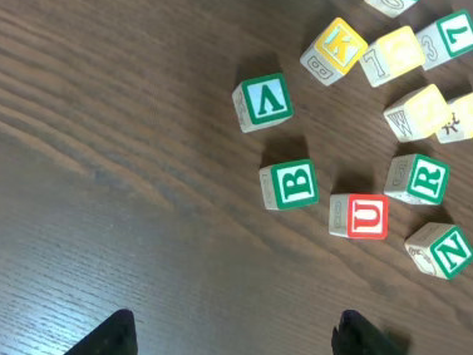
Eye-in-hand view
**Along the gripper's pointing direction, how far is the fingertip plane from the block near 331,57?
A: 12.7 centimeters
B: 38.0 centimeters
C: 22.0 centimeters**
C

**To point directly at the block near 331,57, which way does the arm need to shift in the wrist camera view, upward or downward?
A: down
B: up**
B

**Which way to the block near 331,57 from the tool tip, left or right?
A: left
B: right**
B

